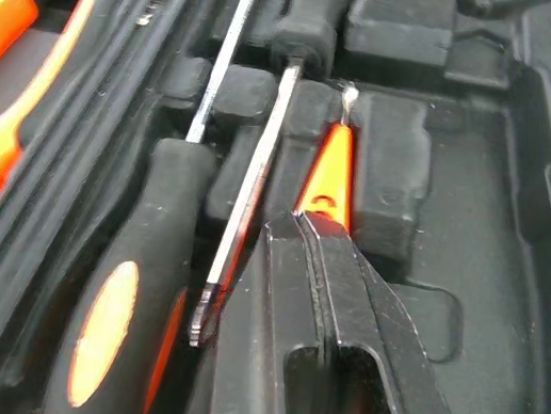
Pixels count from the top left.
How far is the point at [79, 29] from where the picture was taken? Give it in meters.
0.134 m

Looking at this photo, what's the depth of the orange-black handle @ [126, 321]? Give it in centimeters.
9.0 cm

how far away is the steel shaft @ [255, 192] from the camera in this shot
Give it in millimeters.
113 mm

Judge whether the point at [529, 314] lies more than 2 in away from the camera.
yes

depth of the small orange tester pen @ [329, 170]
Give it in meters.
0.113 m

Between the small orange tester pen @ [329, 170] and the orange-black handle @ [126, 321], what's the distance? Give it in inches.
2.5 in

